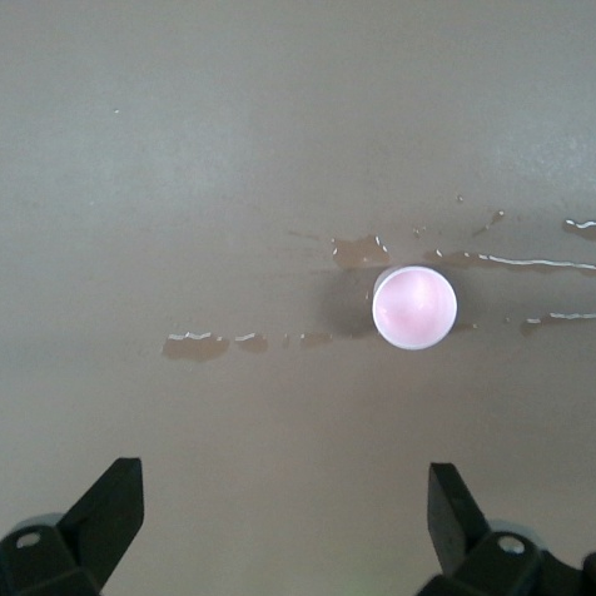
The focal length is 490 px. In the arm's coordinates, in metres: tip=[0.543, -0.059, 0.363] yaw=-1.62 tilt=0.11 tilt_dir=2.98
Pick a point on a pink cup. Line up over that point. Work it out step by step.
Pink cup: pixel (431, 306)
Going straight down, the gripper lands at: (311, 297)
Error right in the image ≈ 0.119 m
Error up in the image ≈ -0.001 m
Image right, in the arm's axes = (cos(yaw), sin(yaw)) = (cos(-1.62), sin(-1.62)) = (-0.049, -0.999)
Image up, in the arm's axes = (-sin(yaw), cos(yaw)) = (0.999, -0.049)
Move = error right * image right + error up * image up = 0.119 * (-0.049, -0.999) + (-0.001) * (0.999, -0.049) = (-0.007, -0.119) m
Goal = tip + move = (0.543, -0.059) + (-0.007, -0.119) = (0.536, -0.178) m
Distance to move = sqrt((-0.007)^2 + (-0.119)^2) = 0.119 m
Already lined up (within 0.02 m)? 0.119 >= 0.02, so no
